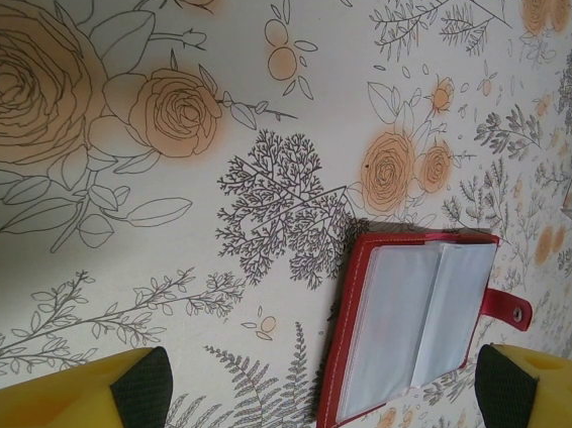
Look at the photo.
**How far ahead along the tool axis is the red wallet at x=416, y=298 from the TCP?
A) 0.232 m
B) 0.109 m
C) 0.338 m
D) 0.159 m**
B

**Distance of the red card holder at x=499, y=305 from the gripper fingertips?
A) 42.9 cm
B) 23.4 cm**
B

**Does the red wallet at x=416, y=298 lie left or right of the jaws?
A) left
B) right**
B

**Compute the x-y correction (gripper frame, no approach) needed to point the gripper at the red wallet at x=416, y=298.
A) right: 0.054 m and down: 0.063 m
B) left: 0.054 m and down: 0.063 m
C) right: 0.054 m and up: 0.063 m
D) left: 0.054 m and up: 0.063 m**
A

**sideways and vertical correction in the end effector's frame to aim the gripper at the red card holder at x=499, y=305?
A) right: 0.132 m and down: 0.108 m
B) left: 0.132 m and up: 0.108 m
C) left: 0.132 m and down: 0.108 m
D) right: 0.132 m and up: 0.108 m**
A

